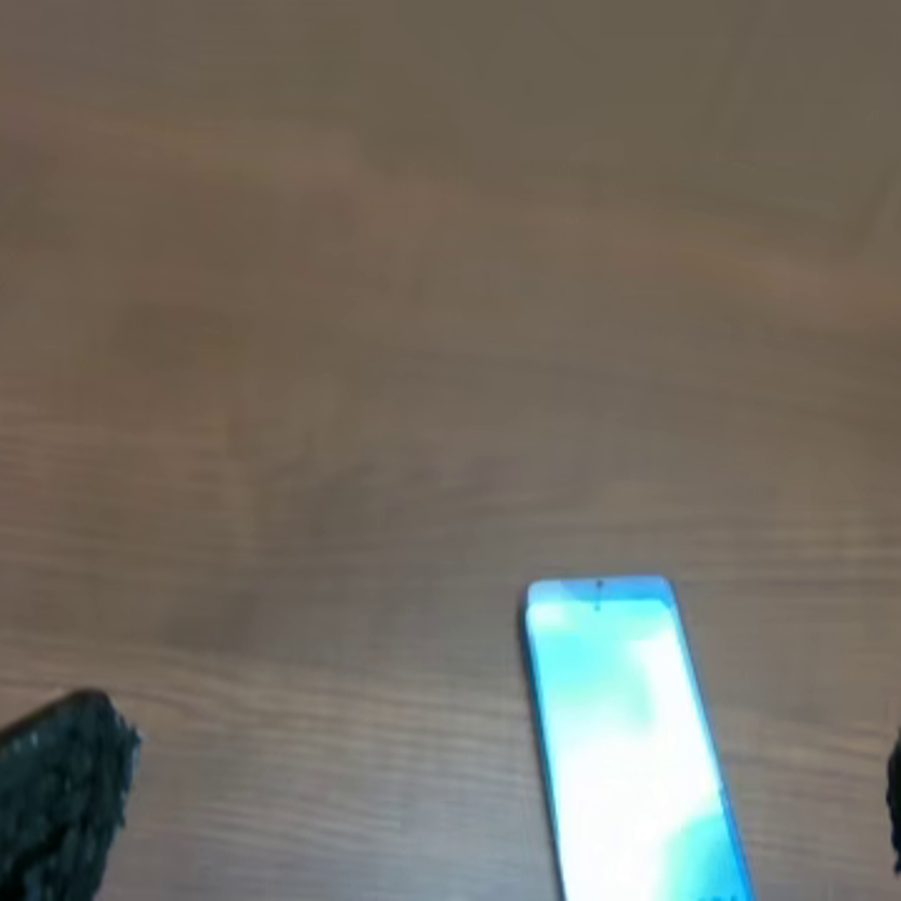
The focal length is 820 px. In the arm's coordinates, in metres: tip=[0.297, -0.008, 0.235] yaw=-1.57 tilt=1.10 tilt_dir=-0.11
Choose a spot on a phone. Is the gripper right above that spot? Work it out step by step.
Phone: pixel (639, 809)
Going straight down, the gripper lands: below the picture
Error right in the picture ≈ 0.106 m
Error up in the picture ≈ 0.049 m
Picture right, in the arm's axes = (cos(yaw), sin(yaw)) = (cos(-1.57), sin(-1.57)) = (0.001, -1.000)
Picture up, in the arm's axes = (-sin(yaw), cos(yaw)) = (1.000, 0.001)
Move = error right × picture right + error up × picture up = 0.106 × (0.001, -1.000) + 0.049 × (1.000, 0.001) = (0.049, -0.106) m
Target = tip + move = (0.297, -0.008) + (0.049, -0.106) = (0.346, -0.114) m
Distance to move = √(0.049² + (-0.106)²) = 0.117 m
Lined up (within 0.02 m)? 0.117 ≥ 0.02, so no
